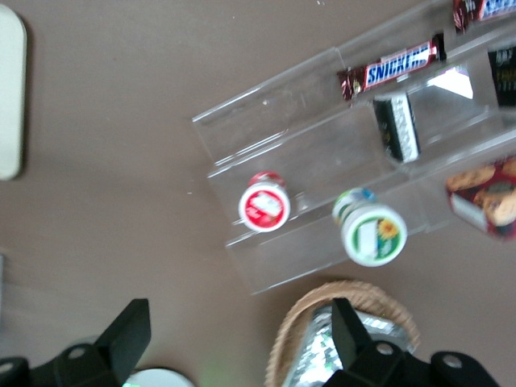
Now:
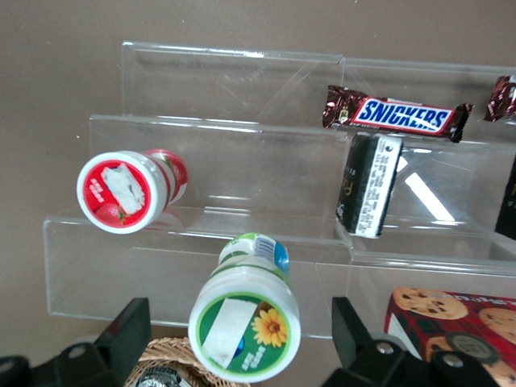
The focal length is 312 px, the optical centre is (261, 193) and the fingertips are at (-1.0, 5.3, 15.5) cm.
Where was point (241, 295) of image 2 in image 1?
[365, 221]
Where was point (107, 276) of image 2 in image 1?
[274, 258]
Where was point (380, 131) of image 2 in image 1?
[388, 87]
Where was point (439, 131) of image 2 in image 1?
[428, 62]
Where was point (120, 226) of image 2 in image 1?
[275, 225]
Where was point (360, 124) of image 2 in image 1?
[371, 87]
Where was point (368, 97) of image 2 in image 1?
[367, 66]
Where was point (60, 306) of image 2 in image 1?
[257, 287]
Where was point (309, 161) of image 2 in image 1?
[351, 130]
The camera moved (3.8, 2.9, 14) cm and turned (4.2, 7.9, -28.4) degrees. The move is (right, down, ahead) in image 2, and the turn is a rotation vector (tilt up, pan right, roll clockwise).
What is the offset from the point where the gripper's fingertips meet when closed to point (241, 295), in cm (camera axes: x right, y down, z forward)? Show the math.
Same point in image 1: (365, 221)
Lens distortion: small
Without the rotation = (365, 221) rotated by (-4.2, -7.9, 28.4) degrees = (291, 277)
Parallax in x = 291 - 241 = 50 px
Pixels from centre = 291 - 261 = 30 px
Depth = (focal length · move right - pixels from centre · move ahead) / parallax = (312 · 3.8 - 30 · 14) / 50 = (1185.6 - 420) / 50 = 765.6 / 50 = 15.3 cm
Right of the camera = (x - centre x) · depth / focal length = (241 - 261) · 15.3 / 312 = -1.0 cm
Down from the camera = (y - centre y) · depth / focal length = (295 - 193) · 15.3 / 312 = 5.0 cm
From the fingertips = (right, down, depth) - fingertips = (-1.0, 5.0, 15.3) - (-1.0, 5.3, 15.5) = (0.0, -0.3, -0.2) cm
Between the fingers? yes
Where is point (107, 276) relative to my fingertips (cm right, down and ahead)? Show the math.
Same point in image 1: (274, 258)
Lens distortion: small
Without the rotation = (274, 258) rotated by (-4.2, -7.9, 28.4) degrees = (193, 270)
Parallax in x = 193 - 107 = 86 px
Pixels from centre = 193 - 261 = -68 px
Depth = (focal length · move right - pixels from centre · move ahead) / parallax = (312 · 3.8 - (-68) · 14) / 86 = (1185.6 - (-952)) / 86 = 2137.6 / 86 = 24.9 cm
Right of the camera = (x - centre x) · depth / focal length = (107 - 261) · 24.9 / 312 = -12.3 cm
Down from the camera = (y - centre y) · depth / focal length = (276 - 193) · 24.9 / 312 = 6.6 cm
From the fingertips = (right, down, depth) - fingertips = (-12.3, 6.6, 24.9) - (-1.0, 5.3, 15.5) = (-11.3, 1.3, 9.4) cm
Between the fingers? no
